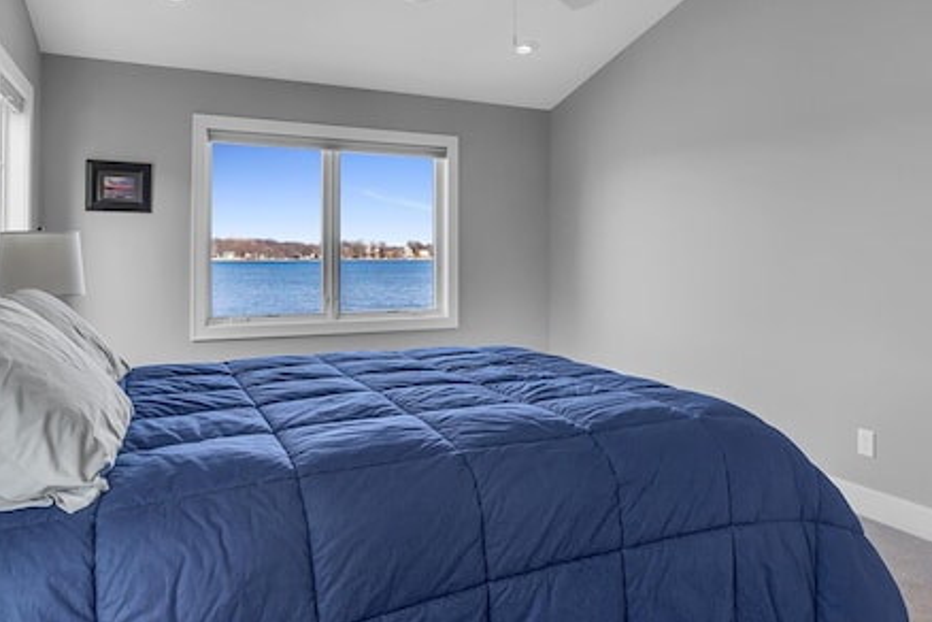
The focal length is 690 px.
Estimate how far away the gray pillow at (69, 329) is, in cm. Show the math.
Endpoints: (17, 290), (128, 372)
True size ≈ 40.0 cm
Size in the image = sqrt((128 - 17)^2 + (372 - 290)^2) = 138 px
Distance from the camera = focal length * true size / size in the image = 690 * 40.0 / 138 = 200.0 cm
